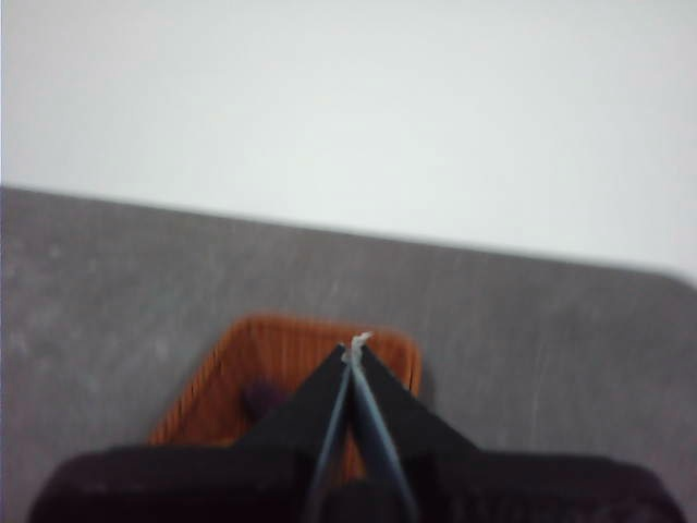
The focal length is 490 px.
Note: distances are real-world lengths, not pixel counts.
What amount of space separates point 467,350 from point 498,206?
0.948ft

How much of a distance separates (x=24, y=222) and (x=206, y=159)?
0.30 metres

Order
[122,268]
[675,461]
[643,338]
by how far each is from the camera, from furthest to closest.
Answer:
[122,268]
[643,338]
[675,461]

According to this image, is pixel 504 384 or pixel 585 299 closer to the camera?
pixel 504 384

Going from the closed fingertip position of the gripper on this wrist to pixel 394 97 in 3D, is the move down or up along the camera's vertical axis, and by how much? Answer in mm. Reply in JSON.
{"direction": "up", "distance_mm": 264}

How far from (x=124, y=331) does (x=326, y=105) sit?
1.399 feet

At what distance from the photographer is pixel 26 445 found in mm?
427

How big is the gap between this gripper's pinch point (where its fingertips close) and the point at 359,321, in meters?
0.48

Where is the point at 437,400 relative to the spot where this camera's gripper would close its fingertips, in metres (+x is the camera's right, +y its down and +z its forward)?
(0.083, 0.120, 0.377)

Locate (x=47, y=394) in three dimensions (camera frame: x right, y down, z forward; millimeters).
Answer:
(-300, 131, 477)

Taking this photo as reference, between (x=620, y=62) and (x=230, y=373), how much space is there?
0.62 metres

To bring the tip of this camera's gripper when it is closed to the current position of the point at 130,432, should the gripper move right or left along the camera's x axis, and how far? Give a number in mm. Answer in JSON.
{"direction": "left", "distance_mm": 206}

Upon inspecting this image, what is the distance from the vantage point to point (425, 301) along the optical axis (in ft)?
2.18

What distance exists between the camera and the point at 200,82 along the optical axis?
765 mm

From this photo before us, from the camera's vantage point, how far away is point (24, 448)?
0.42 m

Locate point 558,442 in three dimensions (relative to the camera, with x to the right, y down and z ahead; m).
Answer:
(0.192, 0.175, 0.472)

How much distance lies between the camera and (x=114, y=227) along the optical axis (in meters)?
0.79

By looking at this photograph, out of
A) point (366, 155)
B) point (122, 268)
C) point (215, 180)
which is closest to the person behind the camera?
point (122, 268)

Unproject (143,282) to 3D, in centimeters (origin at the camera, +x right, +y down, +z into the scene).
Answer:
(-28.6, 3.1, 65.9)

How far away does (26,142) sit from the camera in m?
0.88

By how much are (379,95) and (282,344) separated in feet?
1.33

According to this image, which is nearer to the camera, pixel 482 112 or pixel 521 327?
pixel 521 327

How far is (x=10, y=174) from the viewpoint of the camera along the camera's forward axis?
91.5 cm

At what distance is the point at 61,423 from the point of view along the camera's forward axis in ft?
1.48

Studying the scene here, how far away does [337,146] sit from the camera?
77.8 centimetres

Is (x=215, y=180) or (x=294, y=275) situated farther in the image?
(x=215, y=180)

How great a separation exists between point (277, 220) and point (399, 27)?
0.36 m
